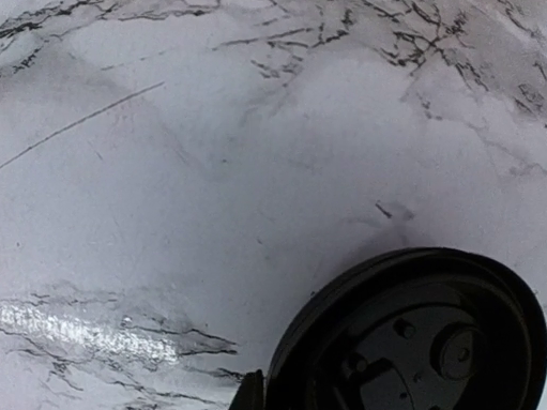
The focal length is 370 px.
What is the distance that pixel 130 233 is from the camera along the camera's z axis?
0.109 m

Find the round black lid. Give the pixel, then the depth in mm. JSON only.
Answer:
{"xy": [409, 359], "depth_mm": 98}

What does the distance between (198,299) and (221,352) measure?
0.065 ft

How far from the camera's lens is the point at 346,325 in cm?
9.4

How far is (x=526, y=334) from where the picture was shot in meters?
0.088

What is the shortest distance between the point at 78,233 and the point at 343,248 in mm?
84

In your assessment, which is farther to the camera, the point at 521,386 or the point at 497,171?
the point at 497,171

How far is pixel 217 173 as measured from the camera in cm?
10.8

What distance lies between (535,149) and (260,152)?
0.103 meters

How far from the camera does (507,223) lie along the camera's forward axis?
0.116 meters

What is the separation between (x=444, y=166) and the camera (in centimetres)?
11.2

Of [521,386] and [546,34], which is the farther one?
[546,34]

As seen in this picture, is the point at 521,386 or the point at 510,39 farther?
the point at 510,39

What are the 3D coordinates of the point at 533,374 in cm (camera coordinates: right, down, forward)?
(8.1, 5.3, 8.8)

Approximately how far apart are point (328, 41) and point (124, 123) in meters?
0.068

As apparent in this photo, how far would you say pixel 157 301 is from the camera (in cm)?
11.1

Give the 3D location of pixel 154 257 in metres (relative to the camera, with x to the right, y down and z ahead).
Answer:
(-0.037, 0.016, 0.110)

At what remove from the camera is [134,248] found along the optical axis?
109 millimetres
